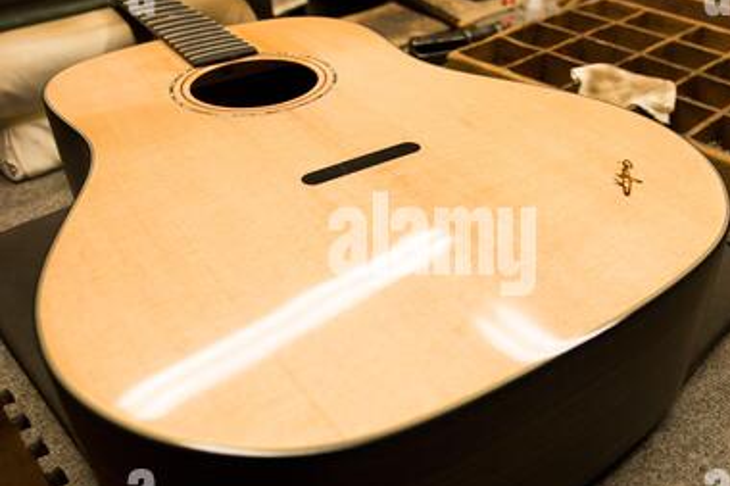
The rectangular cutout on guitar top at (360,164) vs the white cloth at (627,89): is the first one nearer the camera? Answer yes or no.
Yes
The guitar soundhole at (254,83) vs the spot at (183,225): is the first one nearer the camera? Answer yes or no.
No
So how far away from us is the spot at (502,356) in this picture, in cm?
Approximately 54.8 centimeters
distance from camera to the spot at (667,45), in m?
Approximately 0.953 meters
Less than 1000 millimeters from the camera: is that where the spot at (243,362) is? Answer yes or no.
Yes
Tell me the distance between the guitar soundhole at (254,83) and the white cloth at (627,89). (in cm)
Approximately 32.3 centimeters
